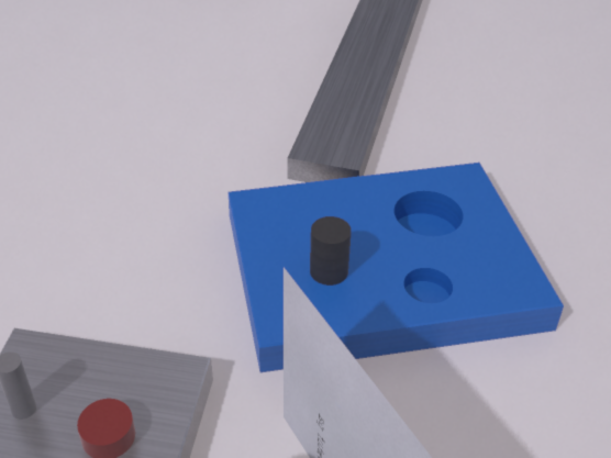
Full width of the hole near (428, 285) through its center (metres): 0.015
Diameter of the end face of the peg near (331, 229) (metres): 0.012
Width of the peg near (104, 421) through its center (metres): 0.014
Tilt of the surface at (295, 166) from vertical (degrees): 0
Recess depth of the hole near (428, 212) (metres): 0.011
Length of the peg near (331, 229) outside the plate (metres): 0.018
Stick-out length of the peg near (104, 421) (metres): 0.007
